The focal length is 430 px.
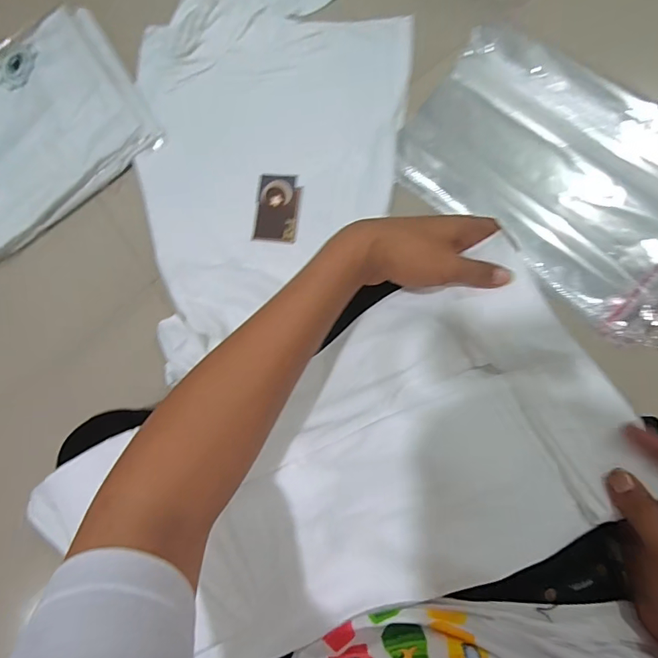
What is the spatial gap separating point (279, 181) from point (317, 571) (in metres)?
0.494

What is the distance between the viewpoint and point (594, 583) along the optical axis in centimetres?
34.2

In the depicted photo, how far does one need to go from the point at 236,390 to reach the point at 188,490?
0.071 meters

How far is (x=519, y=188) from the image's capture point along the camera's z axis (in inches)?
23.01

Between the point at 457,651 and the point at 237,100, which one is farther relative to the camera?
the point at 237,100

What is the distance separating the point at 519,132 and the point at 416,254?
355mm

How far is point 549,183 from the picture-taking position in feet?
1.926

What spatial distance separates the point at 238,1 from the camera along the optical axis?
645 millimetres

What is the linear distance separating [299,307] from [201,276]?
31.8 centimetres

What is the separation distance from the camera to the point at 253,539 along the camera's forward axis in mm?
405

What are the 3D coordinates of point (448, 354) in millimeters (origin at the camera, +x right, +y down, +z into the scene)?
(106, 24, 402)

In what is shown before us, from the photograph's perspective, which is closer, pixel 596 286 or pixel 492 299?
pixel 492 299

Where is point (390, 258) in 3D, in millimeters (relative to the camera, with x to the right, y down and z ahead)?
(47, -54, 354)

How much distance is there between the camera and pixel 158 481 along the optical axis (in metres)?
0.257

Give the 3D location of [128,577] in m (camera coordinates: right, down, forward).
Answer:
(-0.105, 0.129, 0.210)

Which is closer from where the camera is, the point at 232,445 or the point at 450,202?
the point at 232,445

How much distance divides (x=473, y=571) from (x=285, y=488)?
174 mm

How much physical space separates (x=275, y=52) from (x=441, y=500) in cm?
63.0

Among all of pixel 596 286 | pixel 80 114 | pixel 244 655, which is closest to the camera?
pixel 244 655

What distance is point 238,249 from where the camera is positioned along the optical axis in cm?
60.8

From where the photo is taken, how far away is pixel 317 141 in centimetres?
62.4

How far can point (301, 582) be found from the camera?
1.255 ft

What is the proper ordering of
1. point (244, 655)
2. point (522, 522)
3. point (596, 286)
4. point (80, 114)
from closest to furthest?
point (522, 522) < point (244, 655) < point (596, 286) < point (80, 114)
